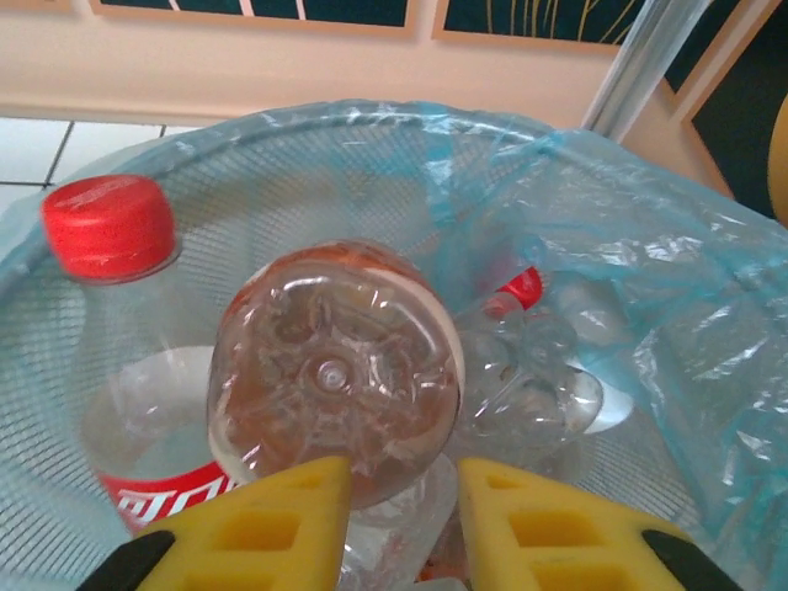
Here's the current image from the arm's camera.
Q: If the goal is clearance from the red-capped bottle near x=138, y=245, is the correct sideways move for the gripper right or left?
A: right
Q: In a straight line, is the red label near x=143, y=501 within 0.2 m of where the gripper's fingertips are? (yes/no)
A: yes
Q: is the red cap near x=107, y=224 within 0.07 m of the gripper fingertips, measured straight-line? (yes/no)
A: no
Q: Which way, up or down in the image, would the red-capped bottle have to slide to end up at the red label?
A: down
